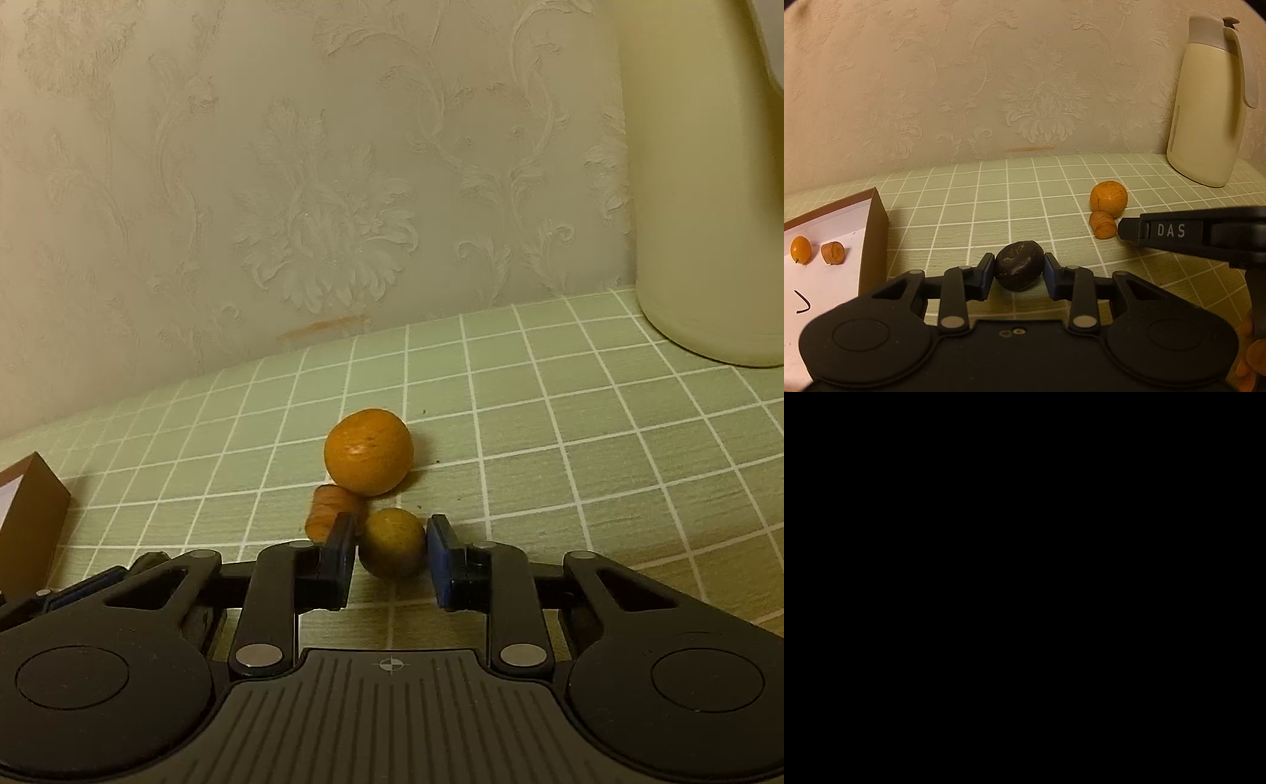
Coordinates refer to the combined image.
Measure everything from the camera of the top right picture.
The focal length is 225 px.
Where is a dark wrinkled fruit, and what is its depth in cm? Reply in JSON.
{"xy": [1018, 270], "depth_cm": 13.3}
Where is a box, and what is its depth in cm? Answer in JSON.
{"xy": [874, 229], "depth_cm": 17.0}
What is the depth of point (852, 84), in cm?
25.1
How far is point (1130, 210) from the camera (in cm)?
22.5
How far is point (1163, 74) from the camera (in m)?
0.28
